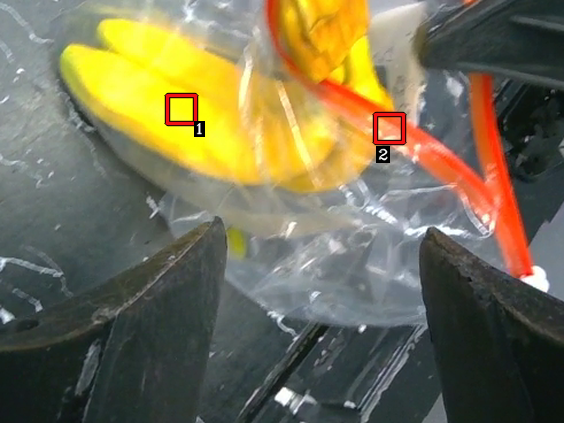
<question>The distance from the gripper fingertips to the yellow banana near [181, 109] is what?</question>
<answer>12.4 centimeters</answer>
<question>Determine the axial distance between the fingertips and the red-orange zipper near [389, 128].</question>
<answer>6.2 centimeters</answer>
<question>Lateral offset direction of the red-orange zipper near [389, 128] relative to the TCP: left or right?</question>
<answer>Right</answer>
